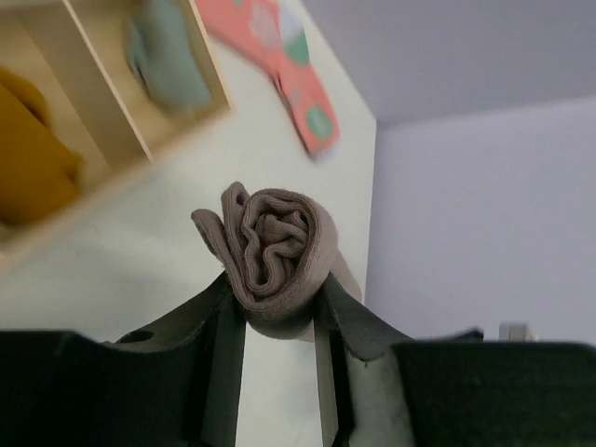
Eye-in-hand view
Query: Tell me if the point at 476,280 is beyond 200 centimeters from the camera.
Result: nope
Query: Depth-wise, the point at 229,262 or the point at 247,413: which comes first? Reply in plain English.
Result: The nearer one is the point at 229,262.
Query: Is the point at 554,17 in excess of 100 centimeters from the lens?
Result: nope
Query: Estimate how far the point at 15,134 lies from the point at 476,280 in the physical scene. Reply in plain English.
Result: I get 73.8 centimeters.
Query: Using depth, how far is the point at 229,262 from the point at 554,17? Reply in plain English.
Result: My estimate is 64.1 centimeters.
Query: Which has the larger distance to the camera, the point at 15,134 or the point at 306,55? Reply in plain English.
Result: The point at 306,55, I'd say.
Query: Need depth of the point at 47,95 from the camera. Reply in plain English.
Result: It's roughly 23.9 centimeters from the lens.
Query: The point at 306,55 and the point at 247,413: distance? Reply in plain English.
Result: roughly 47.5 centimeters
